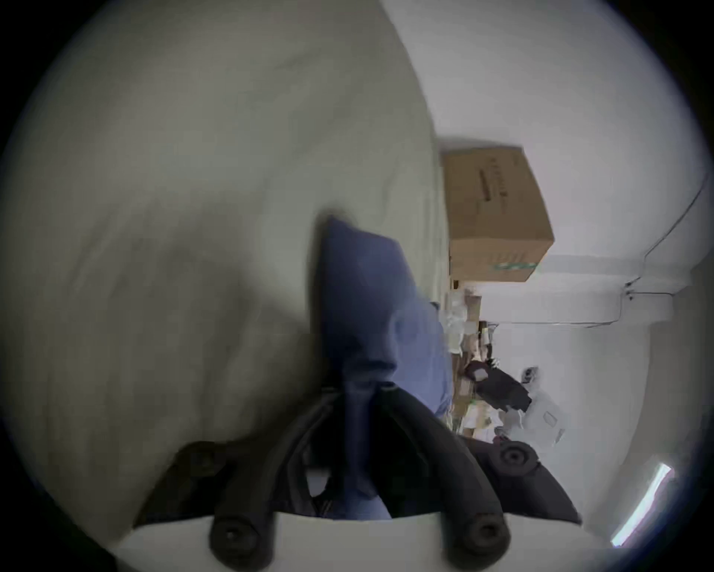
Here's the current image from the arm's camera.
(1) distance from camera to pixel [226, 267] (mm)? Roughly is fine. Answer in JSON.
Solution: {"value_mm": 75}
(2) Calculate the distance from pixel [388, 139] to pixel [274, 188]. Use mm. Roughly is fine. Answer in JSON.
Solution: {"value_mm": 245}
(3) farther from camera: pixel [483, 138] or pixel [388, 139]? Answer in JSON.
Solution: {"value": "pixel [483, 138]"}
(4) How far is pixel [343, 164] from where the picture was taken (mm)? Roughly is fine. Answer in JSON.
Solution: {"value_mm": 151}
